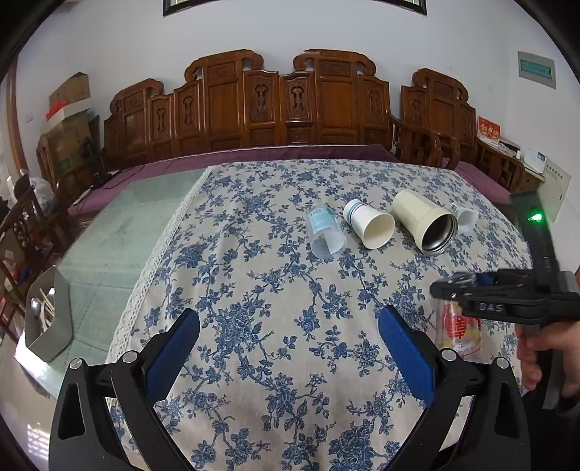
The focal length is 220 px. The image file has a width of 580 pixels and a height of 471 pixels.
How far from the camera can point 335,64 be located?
101.9cm

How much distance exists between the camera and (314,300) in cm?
30.4

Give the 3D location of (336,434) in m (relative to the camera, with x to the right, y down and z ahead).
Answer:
(0.049, 0.196, 0.166)

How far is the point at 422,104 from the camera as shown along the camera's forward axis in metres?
1.103

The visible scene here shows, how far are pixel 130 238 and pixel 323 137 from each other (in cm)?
120.3

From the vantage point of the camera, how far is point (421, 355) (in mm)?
70

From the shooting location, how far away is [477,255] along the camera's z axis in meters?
0.352

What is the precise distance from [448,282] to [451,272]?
18.3cm

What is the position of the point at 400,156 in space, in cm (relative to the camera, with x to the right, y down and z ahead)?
(62.7, -50.8, 108.2)

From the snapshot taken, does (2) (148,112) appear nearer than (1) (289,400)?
No

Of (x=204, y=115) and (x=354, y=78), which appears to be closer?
(x=354, y=78)

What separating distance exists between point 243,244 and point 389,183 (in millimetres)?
457

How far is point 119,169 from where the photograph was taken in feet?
4.209

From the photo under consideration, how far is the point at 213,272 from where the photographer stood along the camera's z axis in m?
0.348

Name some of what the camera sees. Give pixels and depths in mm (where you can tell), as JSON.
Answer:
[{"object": "clear plastic cup", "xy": [324, 232]}, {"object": "cream steel-lined cup", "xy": [424, 221], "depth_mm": 327}, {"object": "paper cup", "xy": [370, 224], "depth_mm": 355}, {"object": "small white cup", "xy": [464, 215], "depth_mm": 391}, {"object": "blue flowered tablecloth", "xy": [254, 290], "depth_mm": 322}]

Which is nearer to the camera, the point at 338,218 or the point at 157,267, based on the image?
the point at 157,267

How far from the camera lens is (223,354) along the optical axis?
0.243 metres

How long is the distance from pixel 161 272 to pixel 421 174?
813mm
